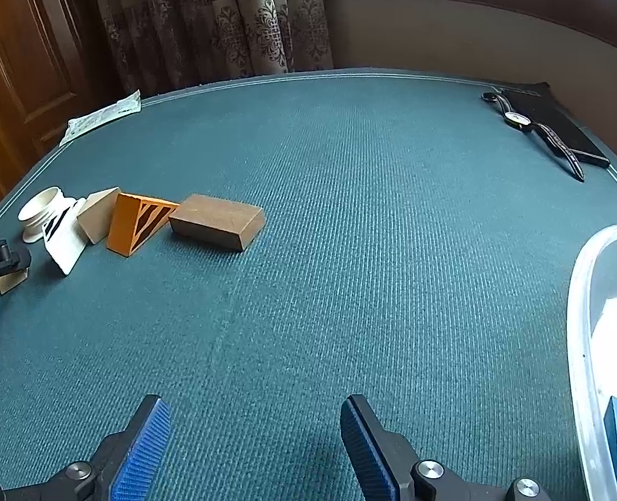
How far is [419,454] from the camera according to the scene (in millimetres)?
112

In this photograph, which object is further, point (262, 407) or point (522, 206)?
point (522, 206)

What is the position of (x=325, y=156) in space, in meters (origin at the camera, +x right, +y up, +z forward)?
(0.015, 0.076, 0.277)

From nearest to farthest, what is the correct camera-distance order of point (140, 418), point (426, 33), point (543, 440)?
point (140, 418), point (543, 440), point (426, 33)

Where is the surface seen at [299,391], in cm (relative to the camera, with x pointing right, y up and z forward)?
(-0.3, -5.8, 13.7)

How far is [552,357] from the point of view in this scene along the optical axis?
0.13 meters

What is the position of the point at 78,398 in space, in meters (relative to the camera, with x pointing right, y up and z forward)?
(-0.115, -0.072, 0.137)

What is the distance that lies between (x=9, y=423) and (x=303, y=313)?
0.586ft

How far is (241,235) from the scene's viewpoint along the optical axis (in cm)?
19.6

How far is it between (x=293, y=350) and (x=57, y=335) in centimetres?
14.7

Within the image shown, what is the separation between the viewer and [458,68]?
514mm

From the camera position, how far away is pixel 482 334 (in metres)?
0.15

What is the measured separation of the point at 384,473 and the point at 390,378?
0.07m

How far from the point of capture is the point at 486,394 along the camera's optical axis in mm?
127

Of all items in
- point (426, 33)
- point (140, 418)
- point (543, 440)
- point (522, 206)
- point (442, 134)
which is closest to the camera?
point (140, 418)

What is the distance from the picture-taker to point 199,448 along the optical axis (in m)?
0.12

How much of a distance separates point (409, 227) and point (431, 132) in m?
0.14

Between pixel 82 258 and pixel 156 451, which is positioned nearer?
pixel 156 451

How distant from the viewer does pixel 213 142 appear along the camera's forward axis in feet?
1.06

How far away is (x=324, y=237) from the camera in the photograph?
20.5 centimetres

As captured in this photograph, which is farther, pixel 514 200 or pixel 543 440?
pixel 514 200

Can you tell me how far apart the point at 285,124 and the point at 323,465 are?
302 millimetres

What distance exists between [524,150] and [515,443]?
0.869 ft
